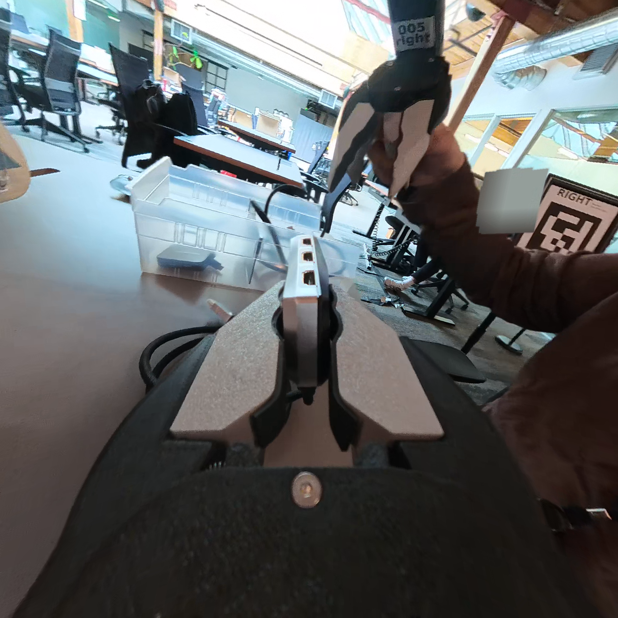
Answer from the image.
Prompt: Compare the depth of pixel (153, 310) and pixel (76, 247). Which is farther? Answer in a sentence.
Response: Comparing how far pixel (153, 310) and pixel (76, 247) are from the camera, the farther is pixel (76, 247).

Prompt: Which has the larger distance to the camera, pixel (614, 579) or pixel (578, 70)? Answer in a sentence.
Response: Seen from the camera, of pixel (614, 579) and pixel (578, 70) the further one is pixel (578, 70).

Prompt: Could you check which is nearer to the camera, pixel (149, 158) or pixel (498, 450)? Answer in a sentence.
Response: Between pixel (498, 450) and pixel (149, 158), the nearer to the camera turns out to be pixel (498, 450).

Prompt: How far away does pixel (514, 48) sit from the point where this was shot? Answer in a sentence.
Response: In camera coordinates, pixel (514, 48) has a depth of 3357 millimeters.

Prompt: Report the point-to-point distance between pixel (76, 247) and pixel (578, 70). Answer in a sentence.
Response: Taking depth into account, pixel (76, 247) and pixel (578, 70) are 5561 millimeters apart.

